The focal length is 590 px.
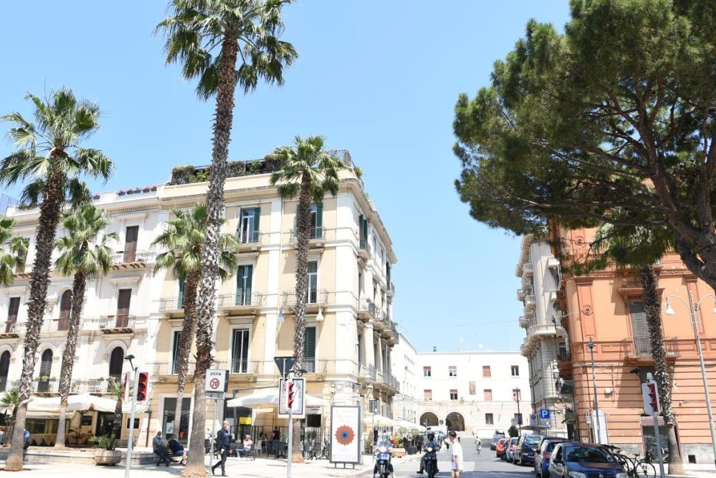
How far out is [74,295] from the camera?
28982 mm

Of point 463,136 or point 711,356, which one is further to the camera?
point 711,356

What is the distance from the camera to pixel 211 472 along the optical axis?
16452 mm

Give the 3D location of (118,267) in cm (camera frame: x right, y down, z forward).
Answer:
(-1518, 180, 3691)

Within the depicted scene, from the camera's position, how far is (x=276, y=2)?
1994 cm

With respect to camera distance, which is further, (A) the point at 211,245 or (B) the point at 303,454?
(B) the point at 303,454

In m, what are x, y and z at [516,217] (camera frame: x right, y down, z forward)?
(4.64, -0.63, 17.53)

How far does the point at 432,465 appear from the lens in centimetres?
2190

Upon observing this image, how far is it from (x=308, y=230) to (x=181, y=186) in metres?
13.3

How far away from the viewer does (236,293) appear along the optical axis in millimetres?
35216

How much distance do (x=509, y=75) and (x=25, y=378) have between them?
17.9m

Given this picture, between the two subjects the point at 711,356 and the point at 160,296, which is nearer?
the point at 711,356

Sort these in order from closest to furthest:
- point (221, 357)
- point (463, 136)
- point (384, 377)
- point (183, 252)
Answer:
point (463, 136) < point (183, 252) < point (221, 357) < point (384, 377)

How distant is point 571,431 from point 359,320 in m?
16.2

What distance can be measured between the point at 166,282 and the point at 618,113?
29.0 m

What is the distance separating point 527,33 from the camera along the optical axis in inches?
615

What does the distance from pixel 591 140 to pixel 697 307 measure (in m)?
17.1

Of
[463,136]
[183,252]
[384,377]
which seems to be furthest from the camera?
[384,377]

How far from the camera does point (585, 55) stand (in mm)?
13860

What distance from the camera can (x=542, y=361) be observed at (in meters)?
52.6

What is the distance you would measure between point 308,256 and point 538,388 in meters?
33.2

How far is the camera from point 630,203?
16471 millimetres

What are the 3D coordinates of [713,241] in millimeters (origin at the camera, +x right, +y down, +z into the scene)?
(8668, 52, 14777)
